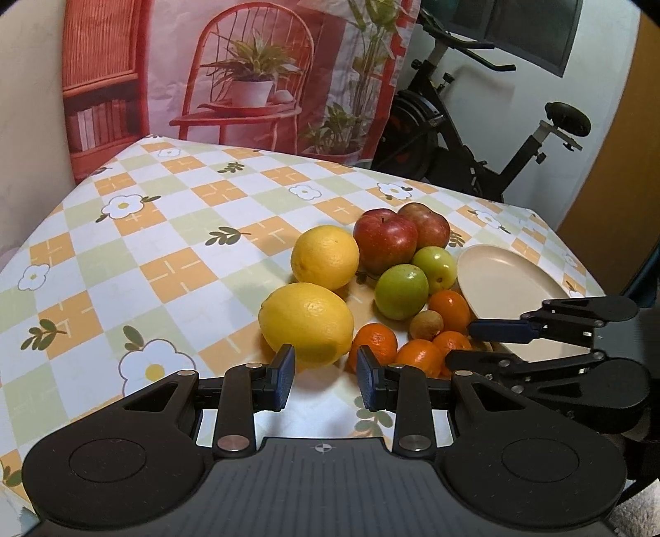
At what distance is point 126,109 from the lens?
54.1 centimetres

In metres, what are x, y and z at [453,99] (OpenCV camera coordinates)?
(0.681, -0.939, 1.318)

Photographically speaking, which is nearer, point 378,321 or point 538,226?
point 378,321

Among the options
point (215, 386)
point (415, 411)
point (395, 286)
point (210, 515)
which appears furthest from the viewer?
point (395, 286)

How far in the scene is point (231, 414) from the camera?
72 millimetres

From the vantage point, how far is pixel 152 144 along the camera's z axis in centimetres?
45.8

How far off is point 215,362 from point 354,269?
13.5 centimetres

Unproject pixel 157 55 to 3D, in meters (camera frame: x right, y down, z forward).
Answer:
(-0.395, -0.529, 0.506)

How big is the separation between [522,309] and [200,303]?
1.125 ft

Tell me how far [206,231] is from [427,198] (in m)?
0.359

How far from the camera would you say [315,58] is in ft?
2.723

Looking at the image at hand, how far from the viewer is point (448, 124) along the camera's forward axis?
3.853 feet

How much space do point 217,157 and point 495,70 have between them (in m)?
1.402

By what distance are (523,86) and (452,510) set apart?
5.441ft

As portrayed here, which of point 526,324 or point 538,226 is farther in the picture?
point 538,226

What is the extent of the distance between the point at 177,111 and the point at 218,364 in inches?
29.30

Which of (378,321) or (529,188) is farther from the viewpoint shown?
(529,188)

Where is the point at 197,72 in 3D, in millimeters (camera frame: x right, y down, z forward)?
(-328, -533, 618)

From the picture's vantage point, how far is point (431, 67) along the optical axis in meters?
1.093

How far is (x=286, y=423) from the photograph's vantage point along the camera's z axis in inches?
7.12

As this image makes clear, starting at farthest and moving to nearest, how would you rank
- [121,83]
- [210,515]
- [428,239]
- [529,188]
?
[529,188] → [121,83] → [428,239] → [210,515]

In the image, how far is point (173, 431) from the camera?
0.196 feet

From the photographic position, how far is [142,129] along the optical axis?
2.002ft
